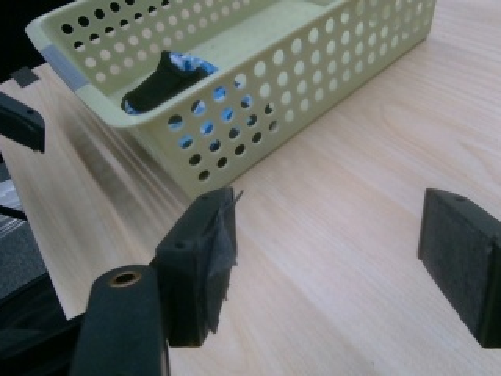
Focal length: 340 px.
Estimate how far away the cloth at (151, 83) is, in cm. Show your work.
True size ≈ 7.0 cm
Edge pixels: (122, 101), (196, 57)
Apparent size = √((196 - 122)² + (101 - 57)²) = 86 px
Distance = focal length × true size / apparent size = 340 × 7.0 / 86 = 27.7 cm
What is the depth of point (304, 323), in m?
0.176
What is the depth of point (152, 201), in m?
0.244
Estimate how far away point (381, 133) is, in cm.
24.9
